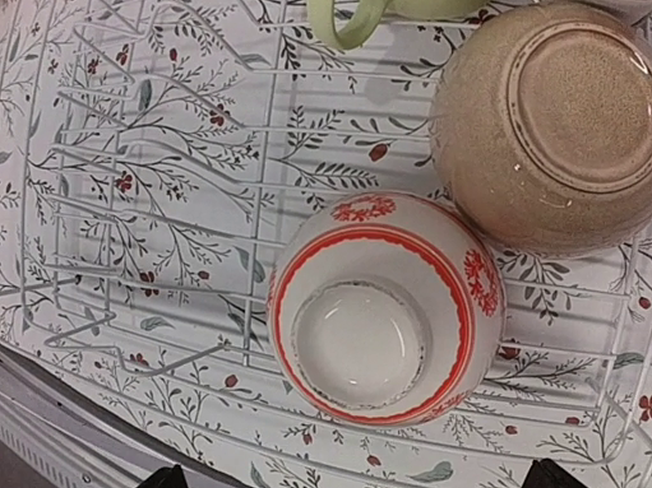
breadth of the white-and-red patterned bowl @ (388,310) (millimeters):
98
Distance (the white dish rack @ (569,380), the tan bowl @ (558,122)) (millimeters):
151
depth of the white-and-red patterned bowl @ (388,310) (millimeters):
145
